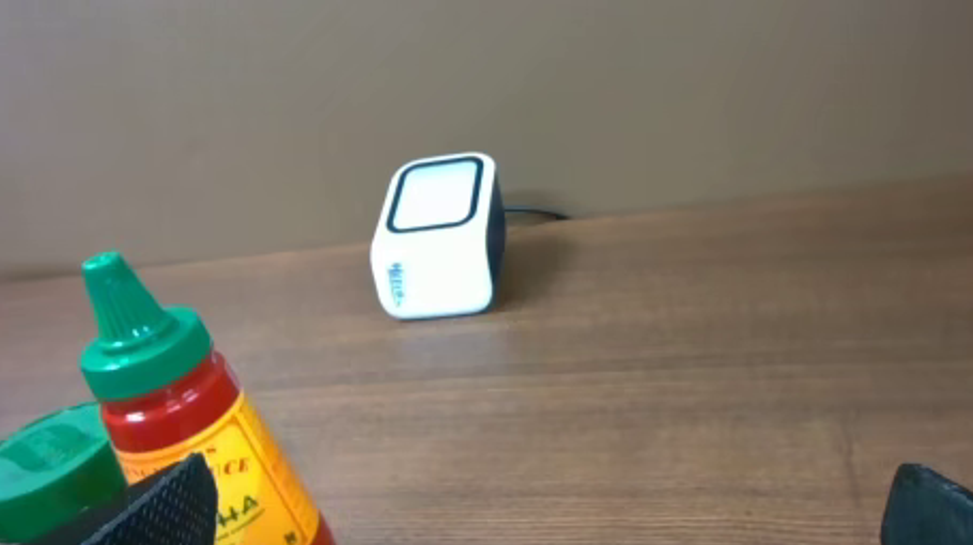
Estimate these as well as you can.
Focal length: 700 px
<question>left or right of the jaws: the green-lidded jar</question>
<answer>left</answer>
<question>Distance from the jaw tips to the green-lidded jar along the approach axis in meters? Round it. Digits only.</question>
<answer>0.15</answer>
